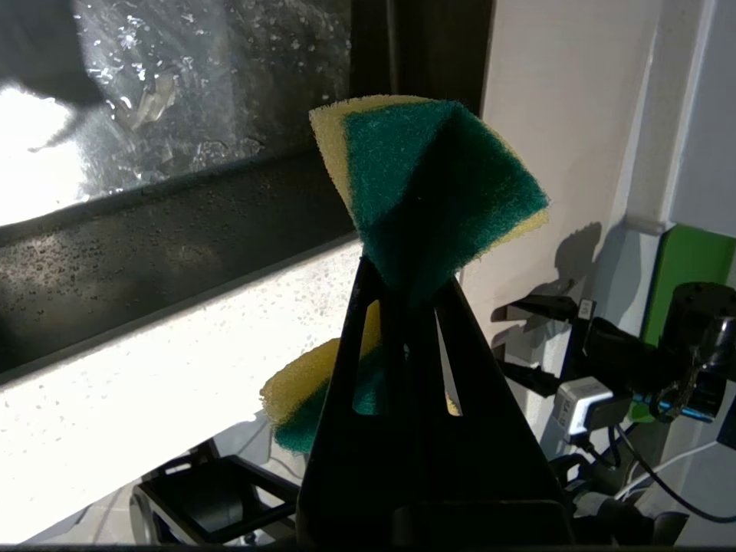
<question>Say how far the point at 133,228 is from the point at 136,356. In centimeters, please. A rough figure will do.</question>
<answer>They're about 16 centimeters apart.</answer>
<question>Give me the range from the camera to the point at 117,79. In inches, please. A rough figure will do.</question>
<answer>The point at 117,79 sits about 17 inches away.</answer>
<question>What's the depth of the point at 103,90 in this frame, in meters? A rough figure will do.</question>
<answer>About 0.42 meters.</answer>
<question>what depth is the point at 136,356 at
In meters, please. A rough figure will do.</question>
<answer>Roughly 0.28 meters.</answer>
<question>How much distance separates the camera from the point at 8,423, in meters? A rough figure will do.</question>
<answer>0.25 meters from the camera.</answer>
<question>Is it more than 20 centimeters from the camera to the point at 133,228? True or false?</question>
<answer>True.</answer>
